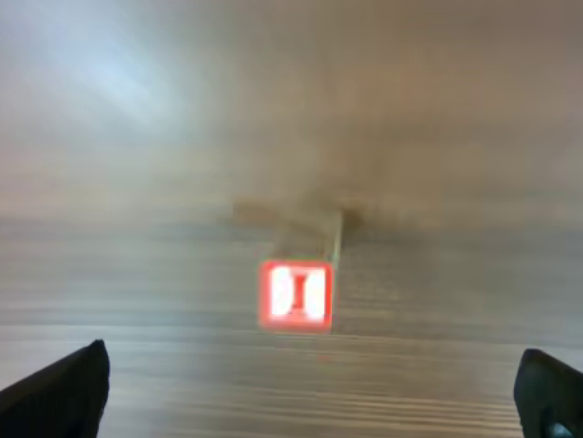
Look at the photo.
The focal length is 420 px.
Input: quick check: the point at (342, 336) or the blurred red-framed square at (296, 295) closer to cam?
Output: The blurred red-framed square at (296, 295) is the nearer one.
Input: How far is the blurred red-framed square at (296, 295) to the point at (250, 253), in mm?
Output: Roughly 97 mm in a straight line.
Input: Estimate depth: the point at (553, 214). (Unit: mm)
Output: It's about 249 mm away.
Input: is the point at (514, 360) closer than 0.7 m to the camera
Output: Yes.
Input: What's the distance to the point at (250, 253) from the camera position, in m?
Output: About 0.29 m from the camera.
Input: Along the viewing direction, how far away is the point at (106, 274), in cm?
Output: About 31 cm from the camera.
